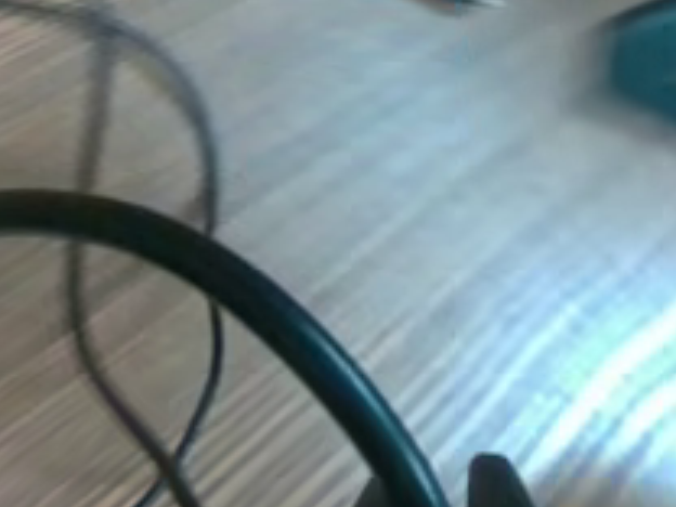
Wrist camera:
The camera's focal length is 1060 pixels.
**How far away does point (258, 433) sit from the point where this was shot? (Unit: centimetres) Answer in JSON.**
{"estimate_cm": 36.0}

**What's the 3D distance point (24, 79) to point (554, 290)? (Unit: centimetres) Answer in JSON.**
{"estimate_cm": 21.5}

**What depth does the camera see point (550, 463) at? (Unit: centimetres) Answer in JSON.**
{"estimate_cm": 41.3}

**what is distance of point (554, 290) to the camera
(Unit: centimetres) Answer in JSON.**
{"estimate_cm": 42.3}

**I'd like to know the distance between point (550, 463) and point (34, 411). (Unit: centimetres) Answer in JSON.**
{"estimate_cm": 19.4}

